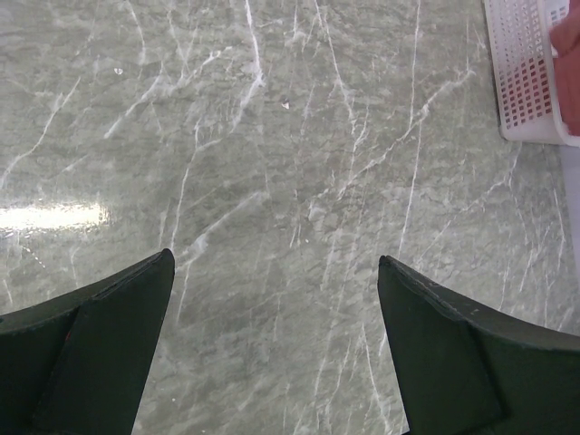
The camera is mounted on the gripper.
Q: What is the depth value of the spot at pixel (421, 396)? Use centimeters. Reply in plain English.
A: The spot at pixel (421, 396) sits 10.1 cm from the camera.
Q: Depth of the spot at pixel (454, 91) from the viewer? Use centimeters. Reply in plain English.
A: The distance between the lens and the spot at pixel (454, 91) is 55.5 cm.
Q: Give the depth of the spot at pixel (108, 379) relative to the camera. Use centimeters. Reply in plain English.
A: In this image, the depth of the spot at pixel (108, 379) is roughly 9.7 cm.
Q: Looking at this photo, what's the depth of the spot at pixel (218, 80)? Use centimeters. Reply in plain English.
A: Seen from the camera, the spot at pixel (218, 80) lies at a depth of 37.8 cm.
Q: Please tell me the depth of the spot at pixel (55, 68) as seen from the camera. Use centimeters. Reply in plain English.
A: From where the picture was taken, the spot at pixel (55, 68) is about 30.9 cm away.
